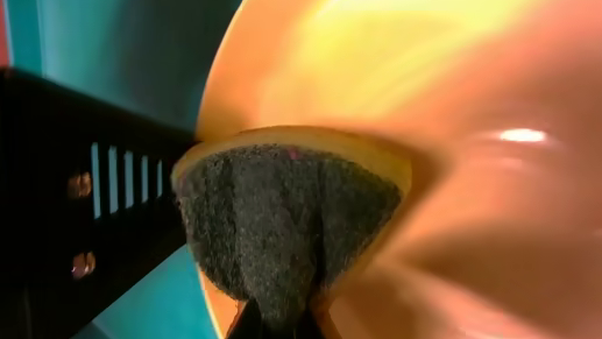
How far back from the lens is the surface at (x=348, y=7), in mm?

111

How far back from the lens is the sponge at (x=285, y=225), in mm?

90

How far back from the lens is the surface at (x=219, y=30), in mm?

143

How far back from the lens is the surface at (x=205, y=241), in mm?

93

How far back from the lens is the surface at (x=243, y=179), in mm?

93

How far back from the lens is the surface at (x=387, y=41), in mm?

107

